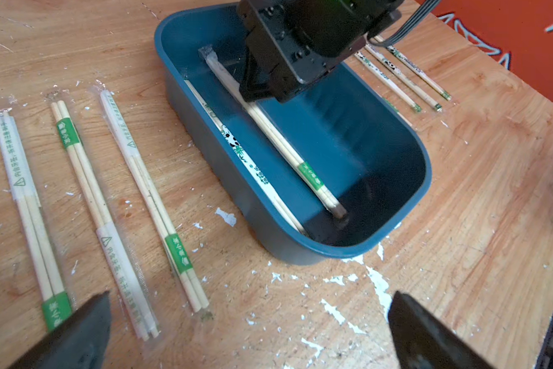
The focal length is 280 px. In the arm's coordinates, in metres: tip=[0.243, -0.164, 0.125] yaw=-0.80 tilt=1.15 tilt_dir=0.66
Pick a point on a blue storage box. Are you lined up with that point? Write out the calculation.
Blue storage box: pixel (346, 131)
Going straight down, the gripper lands at: (207, 343)
Offset right in the picture ≈ 0.130 m
Offset up in the picture ≈ 0.176 m
Picture right, in the arm's axes = (cos(yaw), sin(yaw)) = (cos(-0.80), sin(-0.80)) = (0.697, -0.717)
Picture up, in the arm's axes = (-sin(yaw), cos(yaw)) = (0.717, 0.697)
Move = offset right × picture right + offset up × picture up = 0.130 × (0.697, -0.717) + 0.176 × (0.717, 0.697) = (0.217, 0.029) m
New position = tip + move = (0.243, -0.164) + (0.217, 0.029) = (0.460, -0.135) m
Distance to move = √(0.217² + 0.029²) = 0.219 m
Lined up (within 0.02 m)? 0.219 ≥ 0.02, so no
